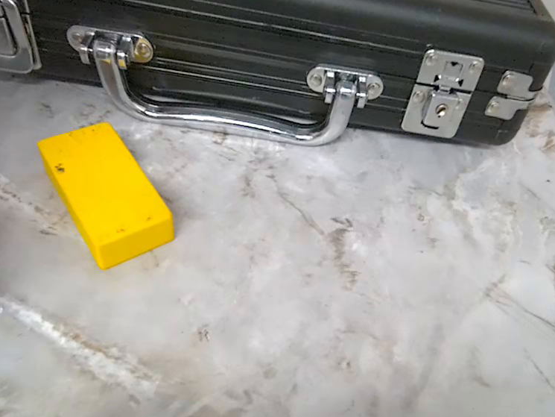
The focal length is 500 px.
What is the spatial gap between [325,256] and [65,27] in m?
0.142

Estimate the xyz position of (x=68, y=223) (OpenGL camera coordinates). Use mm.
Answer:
(-80, -6, -206)

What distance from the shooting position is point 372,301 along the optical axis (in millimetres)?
198

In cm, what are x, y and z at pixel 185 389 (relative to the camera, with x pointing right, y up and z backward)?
(-3.0, -5.6, -16.8)

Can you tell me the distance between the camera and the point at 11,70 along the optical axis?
0.783ft

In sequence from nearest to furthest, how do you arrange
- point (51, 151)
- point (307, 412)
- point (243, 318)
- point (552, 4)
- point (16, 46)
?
point (307, 412)
point (243, 318)
point (51, 151)
point (16, 46)
point (552, 4)

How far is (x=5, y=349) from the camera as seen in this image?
0.561 feet

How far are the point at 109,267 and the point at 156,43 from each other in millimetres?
94

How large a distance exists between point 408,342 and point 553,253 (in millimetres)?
95

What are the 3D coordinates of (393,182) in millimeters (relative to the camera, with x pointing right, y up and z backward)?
(59, 12, -245)

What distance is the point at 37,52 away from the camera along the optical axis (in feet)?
0.775

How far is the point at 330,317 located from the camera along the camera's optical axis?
192mm

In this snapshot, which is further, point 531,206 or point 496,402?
point 531,206

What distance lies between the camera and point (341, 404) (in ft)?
0.557

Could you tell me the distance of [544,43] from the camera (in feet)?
0.710

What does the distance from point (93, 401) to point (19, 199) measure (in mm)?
88

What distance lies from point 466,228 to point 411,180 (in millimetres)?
36

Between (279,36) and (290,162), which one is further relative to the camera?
(290,162)

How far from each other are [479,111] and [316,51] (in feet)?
0.278

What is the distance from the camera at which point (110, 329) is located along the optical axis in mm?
179

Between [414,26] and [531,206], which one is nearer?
[414,26]

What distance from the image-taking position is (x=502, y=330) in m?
0.196

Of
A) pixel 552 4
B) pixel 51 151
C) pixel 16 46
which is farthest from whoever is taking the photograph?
pixel 552 4
